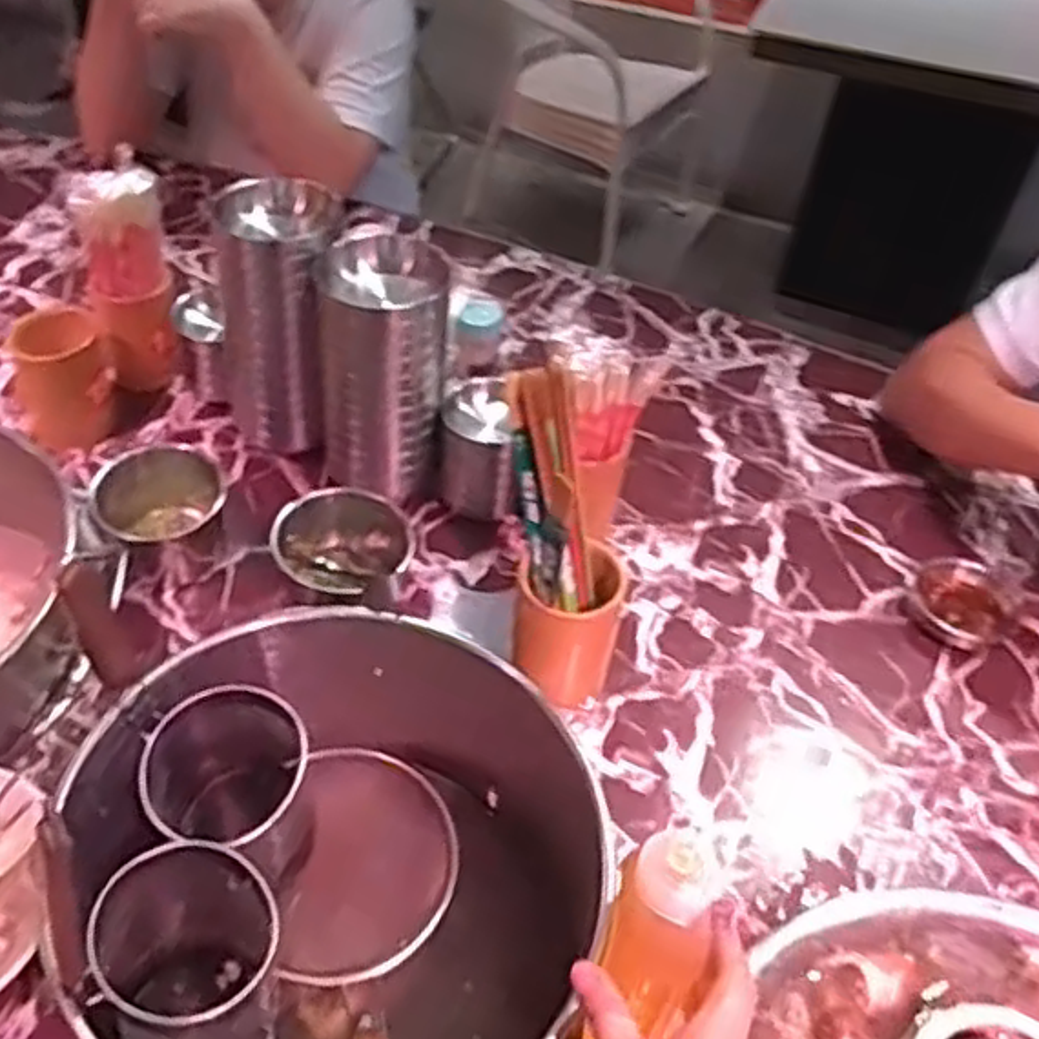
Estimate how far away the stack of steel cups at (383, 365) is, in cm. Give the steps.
Endpoints: (398, 223), (397, 505)
Physical size ≈ 26.2 cm
Size in the image = √((398 - 397)² + (505 - 223)²) = 282 px
Focal length ≈ 1040 px
Distance = focal length · physical size / size in the image = 1040 · 26.2 / 282 = 96.6 cm
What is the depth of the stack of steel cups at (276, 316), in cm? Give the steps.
Endpoints: (276, 178), (276, 454)
Physical size ≈ 26.8 cm
Size in the image = 454 - 178 = 276 px
Distance = focal length · physical size / size in the image = 1040 · 26.8 / 276 = 101.0 cm
